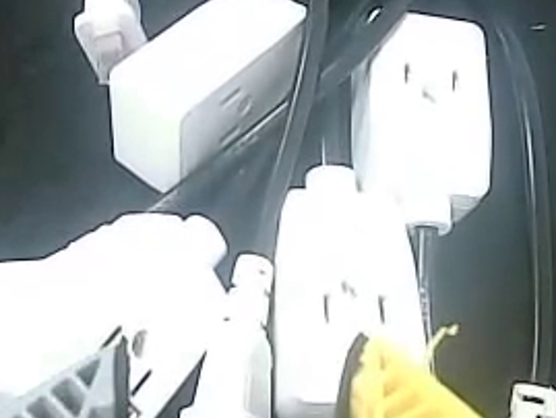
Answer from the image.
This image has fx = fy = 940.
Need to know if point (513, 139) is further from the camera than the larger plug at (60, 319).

yes

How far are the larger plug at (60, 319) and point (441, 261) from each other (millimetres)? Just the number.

97

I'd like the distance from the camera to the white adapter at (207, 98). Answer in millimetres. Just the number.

204

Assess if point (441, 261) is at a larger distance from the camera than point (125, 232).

yes

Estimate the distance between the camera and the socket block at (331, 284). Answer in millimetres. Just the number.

200

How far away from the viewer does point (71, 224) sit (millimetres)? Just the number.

219

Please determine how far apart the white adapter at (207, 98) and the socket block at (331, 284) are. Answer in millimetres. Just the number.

48

